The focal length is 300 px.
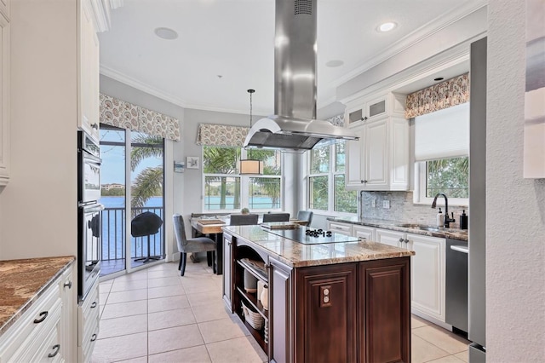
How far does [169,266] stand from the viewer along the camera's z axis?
17.1ft

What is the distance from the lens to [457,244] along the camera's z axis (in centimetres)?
262

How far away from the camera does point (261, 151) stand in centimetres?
666

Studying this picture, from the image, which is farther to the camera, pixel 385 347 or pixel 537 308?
pixel 385 347

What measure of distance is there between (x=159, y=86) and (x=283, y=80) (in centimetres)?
303

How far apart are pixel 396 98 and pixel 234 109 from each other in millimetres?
3493

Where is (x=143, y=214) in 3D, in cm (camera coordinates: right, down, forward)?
(-214, 54, 504)

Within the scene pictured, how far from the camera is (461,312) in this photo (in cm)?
262

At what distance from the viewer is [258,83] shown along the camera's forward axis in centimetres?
485

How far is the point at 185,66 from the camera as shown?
4172 millimetres

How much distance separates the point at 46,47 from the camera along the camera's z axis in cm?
177

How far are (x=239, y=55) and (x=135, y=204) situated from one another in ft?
9.63

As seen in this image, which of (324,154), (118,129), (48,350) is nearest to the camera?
(48,350)

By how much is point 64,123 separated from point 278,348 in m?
1.95

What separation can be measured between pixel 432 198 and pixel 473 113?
2.75m

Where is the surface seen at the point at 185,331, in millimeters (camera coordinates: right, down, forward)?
(-823, 1409, 2859)

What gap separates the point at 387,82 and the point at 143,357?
3.75 metres

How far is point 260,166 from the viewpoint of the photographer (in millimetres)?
5184

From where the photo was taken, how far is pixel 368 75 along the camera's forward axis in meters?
3.97

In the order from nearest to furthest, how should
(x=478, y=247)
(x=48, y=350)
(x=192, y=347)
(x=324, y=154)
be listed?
(x=478, y=247) < (x=48, y=350) < (x=192, y=347) < (x=324, y=154)

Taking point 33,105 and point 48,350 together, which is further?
point 33,105

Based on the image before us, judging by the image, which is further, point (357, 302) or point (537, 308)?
point (357, 302)

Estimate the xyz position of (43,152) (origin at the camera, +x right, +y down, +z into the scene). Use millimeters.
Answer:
(-1344, -172, 1776)
